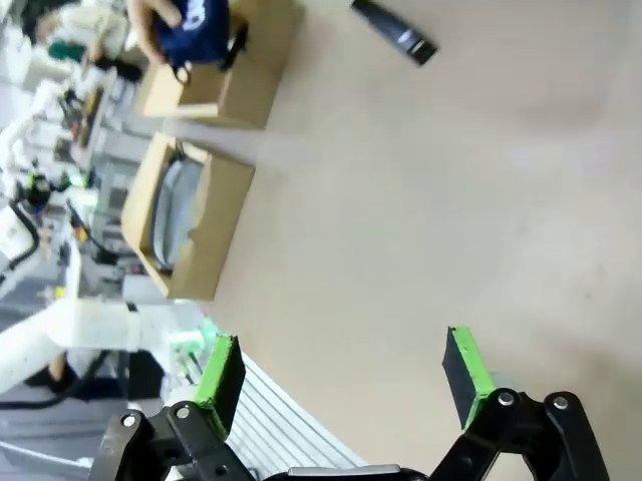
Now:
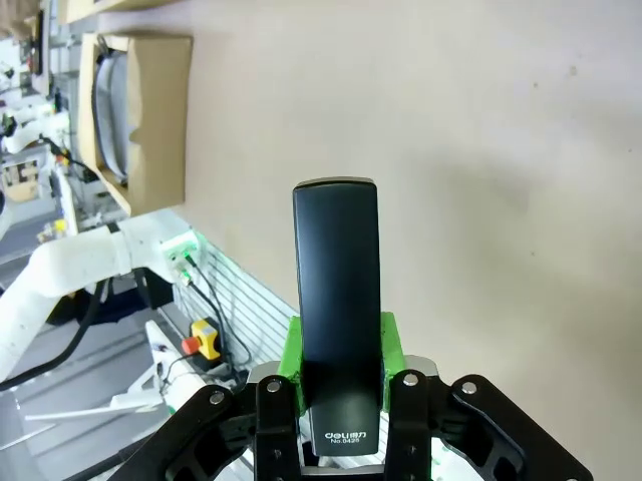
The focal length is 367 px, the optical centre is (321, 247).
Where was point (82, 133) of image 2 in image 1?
[131, 217]
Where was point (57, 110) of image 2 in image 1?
[88, 186]
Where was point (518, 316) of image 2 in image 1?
hidden
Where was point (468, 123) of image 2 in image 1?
[447, 266]
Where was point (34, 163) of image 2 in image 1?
[51, 227]
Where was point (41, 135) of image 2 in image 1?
[69, 204]
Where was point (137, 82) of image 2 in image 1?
[206, 191]
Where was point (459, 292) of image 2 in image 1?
[429, 386]
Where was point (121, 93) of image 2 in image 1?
[183, 195]
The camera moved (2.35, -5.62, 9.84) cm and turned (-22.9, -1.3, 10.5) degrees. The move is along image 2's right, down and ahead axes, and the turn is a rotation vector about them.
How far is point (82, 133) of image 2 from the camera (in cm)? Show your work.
Match in image 1: (131, 217)
Lens distortion: too large to triangulate
Depth ≈ 57.2 cm
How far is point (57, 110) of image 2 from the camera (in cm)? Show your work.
Match in image 1: (88, 186)
Lens distortion: too large to triangulate
Depth ≈ 188.7 cm
